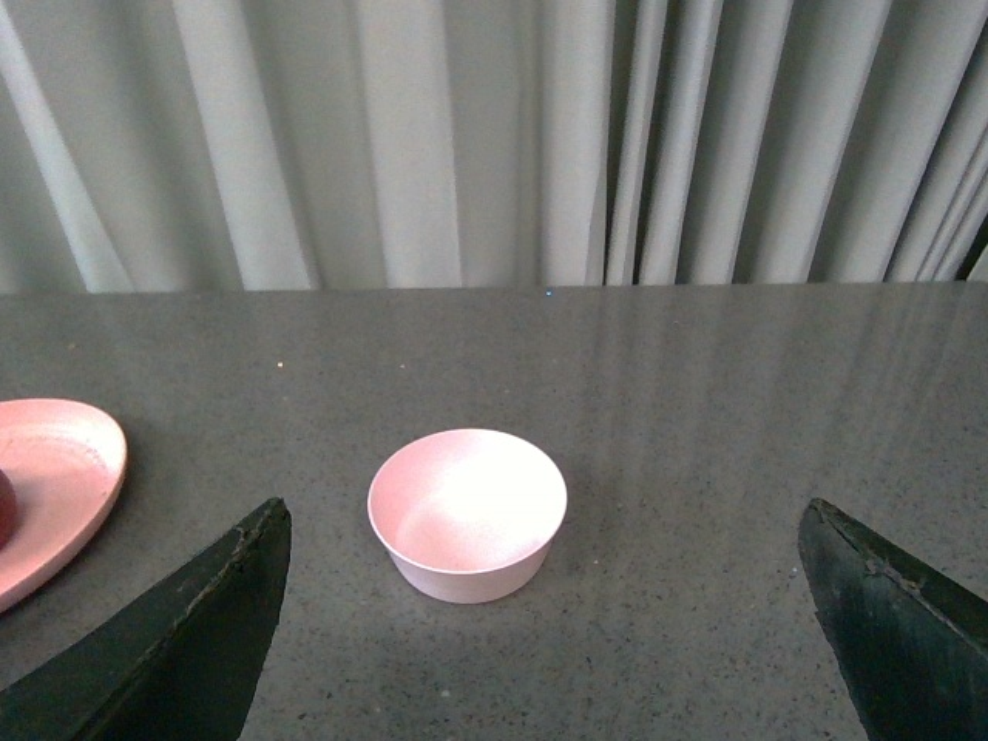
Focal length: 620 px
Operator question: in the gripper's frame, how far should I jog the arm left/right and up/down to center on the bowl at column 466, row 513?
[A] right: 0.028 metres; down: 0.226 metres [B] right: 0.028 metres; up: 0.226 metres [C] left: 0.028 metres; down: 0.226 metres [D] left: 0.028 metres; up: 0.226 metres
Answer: C
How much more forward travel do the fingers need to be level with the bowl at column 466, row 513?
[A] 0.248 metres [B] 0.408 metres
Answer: A
